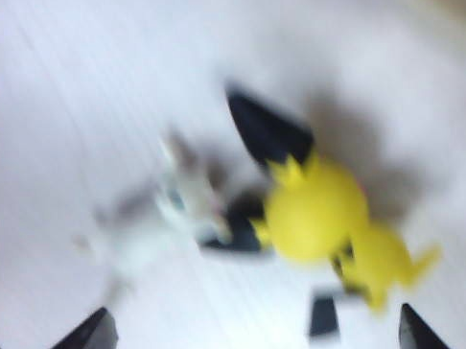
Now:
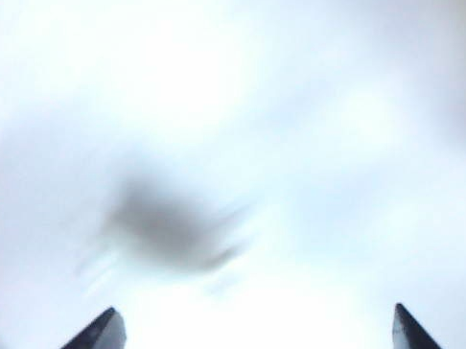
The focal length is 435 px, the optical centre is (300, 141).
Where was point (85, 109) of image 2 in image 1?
[1, 1]
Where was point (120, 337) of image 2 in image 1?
on the gripper
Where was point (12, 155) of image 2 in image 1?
out of view
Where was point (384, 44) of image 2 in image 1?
out of view
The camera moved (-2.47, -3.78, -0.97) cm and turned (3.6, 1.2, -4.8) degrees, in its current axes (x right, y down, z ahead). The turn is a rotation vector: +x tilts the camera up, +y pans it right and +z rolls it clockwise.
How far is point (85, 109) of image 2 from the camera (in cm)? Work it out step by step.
Same point in image 1: (1, 1)
Lens distortion: small
With the camera's turn undone = (1, 1) rotated by (-3.6, -1.2, 4.8) degrees = (5, 4)
Shift in y = 4 − 109 = -105 px
Pixels from centre = 4 − 141 = -137 px
Depth = (focal length × move down − pixels from centre × move ahead) / shift = (435 × (-3.78) − (-137) × (-0.97)) / (-105) = (-1644.3 − 132.89) / (-105) = -1777.19 / (-105) = 16.9 cm
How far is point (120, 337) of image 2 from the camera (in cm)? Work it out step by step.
Same point in image 1: it moves with the camera, so can't triangulate
Depth by eye ≈ 9.4 cm
